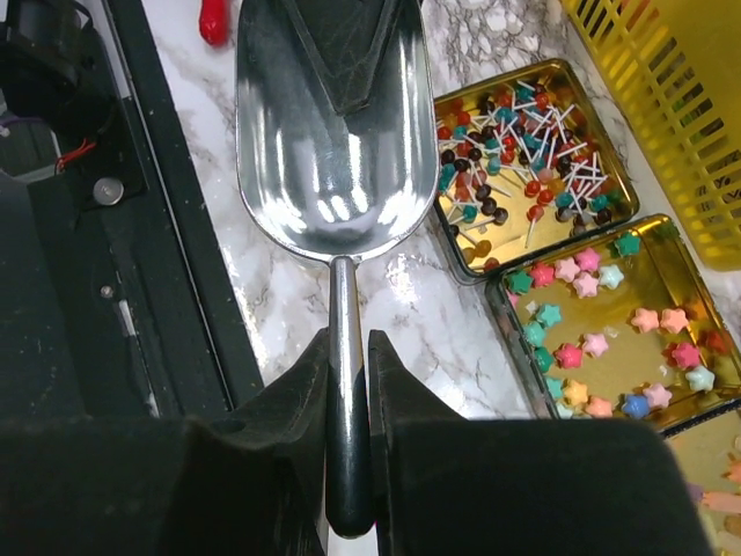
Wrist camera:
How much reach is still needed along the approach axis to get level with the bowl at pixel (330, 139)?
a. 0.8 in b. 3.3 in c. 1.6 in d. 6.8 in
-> c
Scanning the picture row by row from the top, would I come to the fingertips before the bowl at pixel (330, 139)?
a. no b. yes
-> a
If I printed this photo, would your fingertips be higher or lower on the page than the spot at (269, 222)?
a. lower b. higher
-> a
